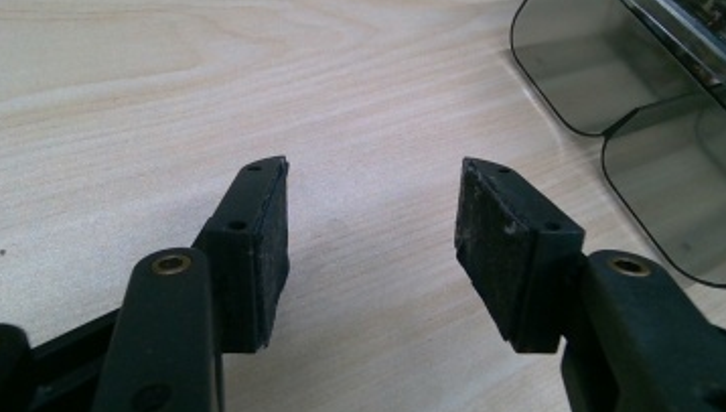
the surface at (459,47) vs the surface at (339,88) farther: The surface at (459,47).
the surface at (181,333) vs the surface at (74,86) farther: The surface at (74,86).
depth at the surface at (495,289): 8.9 cm.
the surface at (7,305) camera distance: 9.7 cm.
